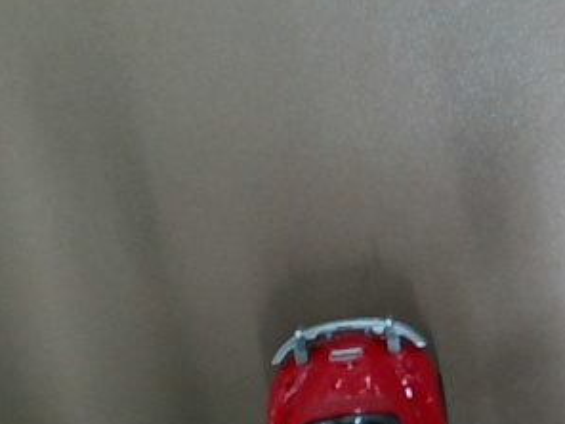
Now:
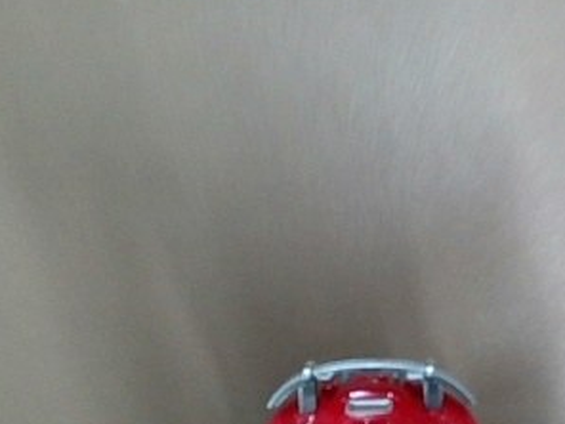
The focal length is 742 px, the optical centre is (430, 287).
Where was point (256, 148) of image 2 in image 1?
[344, 9]
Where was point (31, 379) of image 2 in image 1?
[90, 218]
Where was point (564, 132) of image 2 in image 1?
out of view
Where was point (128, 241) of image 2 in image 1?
[204, 90]
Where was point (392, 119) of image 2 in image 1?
out of view
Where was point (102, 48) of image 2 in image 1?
out of view
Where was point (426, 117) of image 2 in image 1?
out of view
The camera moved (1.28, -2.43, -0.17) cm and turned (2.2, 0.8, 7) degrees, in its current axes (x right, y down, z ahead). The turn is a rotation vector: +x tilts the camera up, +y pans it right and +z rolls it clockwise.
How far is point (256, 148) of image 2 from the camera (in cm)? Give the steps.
In image 1: (344, 9)
Lens distortion: small
Corrected for the turn = (344, 9) rotated by (-2.2, -0.8, -7) degrees = (304, 53)
Shift in y = 53 - 148 = -95 px
Pixels from centre = 53 - 287 = -234 px
Depth = (focal length × move down - pixels from centre × move ahead) / shift = (742 × (-2.43) - (-234) × (-0.17)) / (-95) = (-1803.06 - 39.78) / (-95) = -1842.84 / (-95) = 19.4 cm
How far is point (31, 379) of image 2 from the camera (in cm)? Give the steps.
In image 1: (90, 218)
Lens distortion: small
Corrected for the turn = (90, 218) rotated by (-2.2, -0.8, -7) degrees = (74, 289)
Shift in y = 289 - 379 = -90 px
Pixels from centre = 289 - 287 = 2 px
Depth = (focal length × move down - pixels from centre × move ahead) / shift = (742 × (-2.43) - 2 × (-0.17)) / (-90) = (-1803.06 - (-0.34)) / (-90) = -1802.72 / (-90) = 20.0 cm
